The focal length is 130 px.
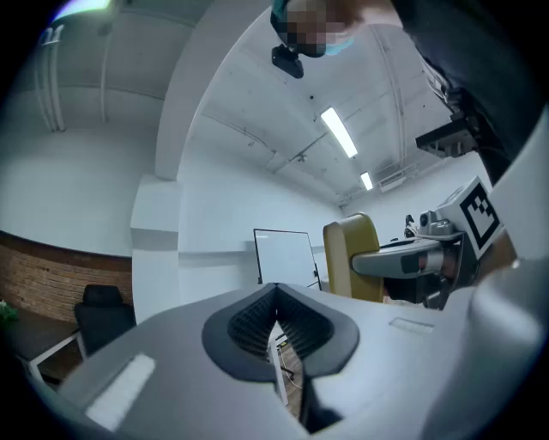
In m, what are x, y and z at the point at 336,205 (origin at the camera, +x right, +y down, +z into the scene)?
(2.301, -0.499, 4.469)

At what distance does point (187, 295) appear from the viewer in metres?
1.019

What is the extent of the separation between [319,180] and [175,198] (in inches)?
115.72

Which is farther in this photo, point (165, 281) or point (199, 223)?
point (199, 223)

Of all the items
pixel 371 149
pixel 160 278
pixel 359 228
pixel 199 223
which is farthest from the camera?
pixel 371 149

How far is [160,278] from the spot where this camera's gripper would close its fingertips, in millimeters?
1248

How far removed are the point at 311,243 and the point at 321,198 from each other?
175.5 centimetres

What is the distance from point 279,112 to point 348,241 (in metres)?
2.138

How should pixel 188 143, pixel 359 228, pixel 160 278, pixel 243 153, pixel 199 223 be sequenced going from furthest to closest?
pixel 243 153 → pixel 188 143 → pixel 199 223 → pixel 160 278 → pixel 359 228

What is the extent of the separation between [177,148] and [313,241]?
101.54 inches

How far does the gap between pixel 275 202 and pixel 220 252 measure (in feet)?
4.039

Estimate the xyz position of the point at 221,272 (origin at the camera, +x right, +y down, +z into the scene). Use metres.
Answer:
(-0.591, 0.605, 1.342)

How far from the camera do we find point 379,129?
6.219ft

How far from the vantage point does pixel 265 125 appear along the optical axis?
5.716 feet

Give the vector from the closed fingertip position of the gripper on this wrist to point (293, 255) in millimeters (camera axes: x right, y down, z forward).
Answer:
(275, 469, 1698)

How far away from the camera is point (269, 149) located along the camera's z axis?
6.446 ft

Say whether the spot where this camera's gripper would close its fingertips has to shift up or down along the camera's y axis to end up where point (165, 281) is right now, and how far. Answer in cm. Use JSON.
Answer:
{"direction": "down", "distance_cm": 46.1}

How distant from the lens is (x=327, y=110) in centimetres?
125.5

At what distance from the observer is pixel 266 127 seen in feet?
5.855

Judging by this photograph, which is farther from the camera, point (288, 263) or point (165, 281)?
point (288, 263)

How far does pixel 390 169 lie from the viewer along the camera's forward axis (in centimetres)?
291.6

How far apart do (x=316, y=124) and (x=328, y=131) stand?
279 millimetres

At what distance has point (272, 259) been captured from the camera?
5.013 feet

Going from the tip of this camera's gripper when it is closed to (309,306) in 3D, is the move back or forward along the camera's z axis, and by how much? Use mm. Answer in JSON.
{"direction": "back", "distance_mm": 44}

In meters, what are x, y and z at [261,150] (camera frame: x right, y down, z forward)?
(-0.215, -1.143, 2.001)

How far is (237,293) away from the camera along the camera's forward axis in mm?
84

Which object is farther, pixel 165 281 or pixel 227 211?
pixel 227 211
